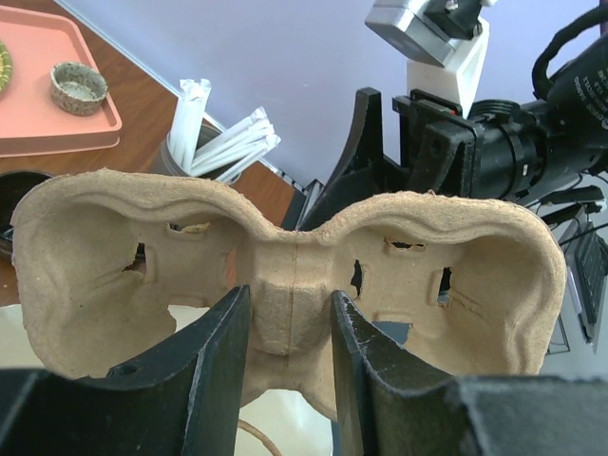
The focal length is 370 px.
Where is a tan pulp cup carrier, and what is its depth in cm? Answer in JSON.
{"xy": [93, 313], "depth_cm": 15.9}
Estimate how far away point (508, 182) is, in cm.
22.9
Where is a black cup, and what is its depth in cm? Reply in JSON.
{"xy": [15, 182], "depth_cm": 39.8}
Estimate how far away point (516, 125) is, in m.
0.224
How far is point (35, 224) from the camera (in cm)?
13.5
